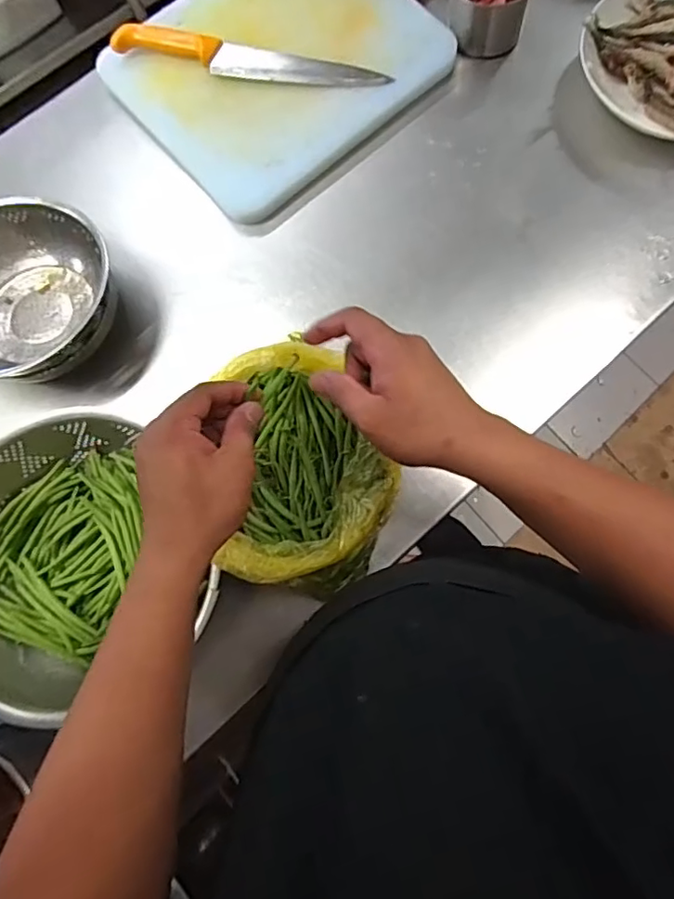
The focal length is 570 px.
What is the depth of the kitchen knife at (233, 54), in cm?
74.6
